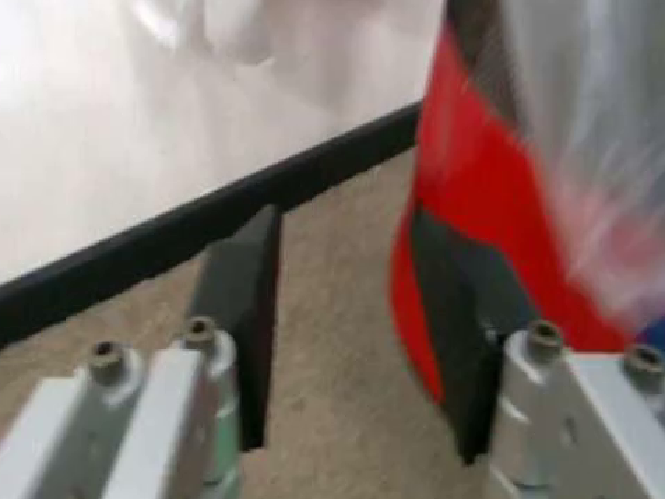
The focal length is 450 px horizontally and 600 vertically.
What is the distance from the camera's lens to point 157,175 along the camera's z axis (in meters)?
0.399

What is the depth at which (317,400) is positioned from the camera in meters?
0.397

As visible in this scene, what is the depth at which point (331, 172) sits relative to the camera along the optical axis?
53.2 centimetres

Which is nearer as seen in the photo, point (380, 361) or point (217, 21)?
point (217, 21)

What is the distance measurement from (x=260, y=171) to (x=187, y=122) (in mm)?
98

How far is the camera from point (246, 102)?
421 millimetres

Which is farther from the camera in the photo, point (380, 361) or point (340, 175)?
point (340, 175)

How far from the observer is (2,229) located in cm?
33.9

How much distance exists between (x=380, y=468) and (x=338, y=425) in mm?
43

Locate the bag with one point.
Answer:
[619,70]

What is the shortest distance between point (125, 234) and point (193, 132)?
0.096 m

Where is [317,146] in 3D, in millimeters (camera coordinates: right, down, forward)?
(-17, -87, 506)

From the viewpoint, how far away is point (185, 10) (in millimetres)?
306

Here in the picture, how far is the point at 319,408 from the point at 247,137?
0.205 metres

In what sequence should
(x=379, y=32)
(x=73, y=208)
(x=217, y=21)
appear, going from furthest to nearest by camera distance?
(x=379, y=32) → (x=73, y=208) → (x=217, y=21)

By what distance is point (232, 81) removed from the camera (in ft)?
1.314

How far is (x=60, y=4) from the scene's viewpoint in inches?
11.42

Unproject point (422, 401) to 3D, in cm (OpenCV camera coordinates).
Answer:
(8.0, 10.1, 40.8)
